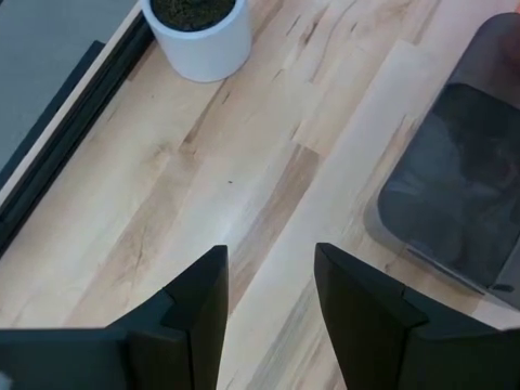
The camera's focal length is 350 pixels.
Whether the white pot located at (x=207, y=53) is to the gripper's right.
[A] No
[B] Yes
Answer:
A
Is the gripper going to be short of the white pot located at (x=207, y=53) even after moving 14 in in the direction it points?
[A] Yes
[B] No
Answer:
B
